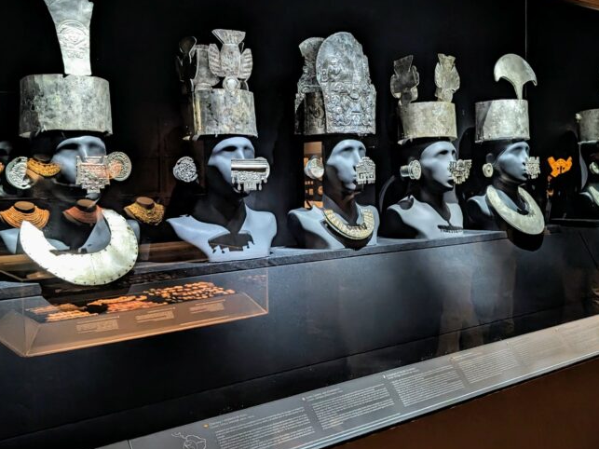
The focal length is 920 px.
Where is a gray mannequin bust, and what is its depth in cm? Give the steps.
Pixel: (226, 211)
Edge pixels: (224, 138), (227, 261)
Apparent span = √((227 − 224)² + (261 − 138)²) = 123 px
Actual span ≈ 34.7 cm
Distance = focal length × actual span ÷ apparent span = 920 × 34.7 ÷ 123 = 259.5 cm
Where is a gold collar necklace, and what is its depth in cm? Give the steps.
Pixel: (515, 215)
Edge pixels: (486, 193), (544, 226)
Apparent span = √((544 − 486)² + (226 − 193)²) = 67 px
Actual span ≈ 24.7 cm
Distance = focal length × actual span ÷ apparent span = 920 × 24.7 ÷ 67 = 339.2 cm
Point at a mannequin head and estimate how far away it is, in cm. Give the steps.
Pixel: (225, 165)
Edge pixels: (215, 194), (237, 137)
Apparent span = √((237 − 215)² + (194 − 137)²) = 61 px
Actual span ≈ 17.3 cm
Distance = focal length × actual span ÷ apparent span = 920 × 17.3 ÷ 61 = 260.9 cm
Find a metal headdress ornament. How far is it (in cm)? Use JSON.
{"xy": [76, 83], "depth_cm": 233.2}
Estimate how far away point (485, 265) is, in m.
3.266
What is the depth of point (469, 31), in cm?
309.3
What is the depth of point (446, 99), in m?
3.142
